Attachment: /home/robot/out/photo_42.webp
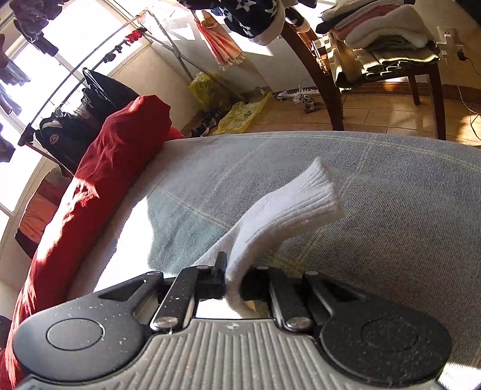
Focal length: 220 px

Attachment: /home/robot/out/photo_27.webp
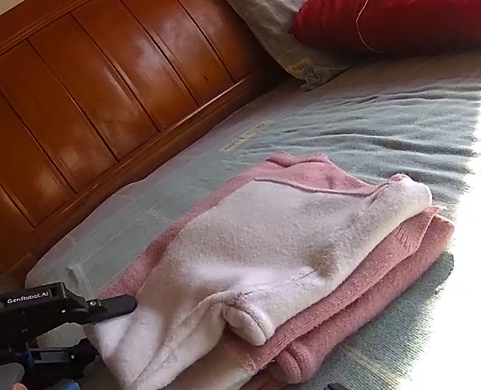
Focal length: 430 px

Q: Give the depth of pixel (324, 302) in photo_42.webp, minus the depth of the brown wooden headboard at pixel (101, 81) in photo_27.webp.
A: -35.2 inches.
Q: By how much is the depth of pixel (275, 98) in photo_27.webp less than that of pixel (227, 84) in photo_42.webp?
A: 30.1 inches.
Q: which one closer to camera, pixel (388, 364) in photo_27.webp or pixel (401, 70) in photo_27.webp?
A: Pixel (388, 364) in photo_27.webp.
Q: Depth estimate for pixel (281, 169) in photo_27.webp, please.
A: 17.4 inches.
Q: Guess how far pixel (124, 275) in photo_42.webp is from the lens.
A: 10.8 inches.
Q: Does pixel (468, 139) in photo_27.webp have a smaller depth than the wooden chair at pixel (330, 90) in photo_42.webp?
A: Yes.
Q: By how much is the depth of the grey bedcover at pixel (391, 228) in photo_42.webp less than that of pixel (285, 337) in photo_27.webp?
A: 4.9 inches.
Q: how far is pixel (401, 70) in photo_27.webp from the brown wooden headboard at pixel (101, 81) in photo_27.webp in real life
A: 25.5 inches.
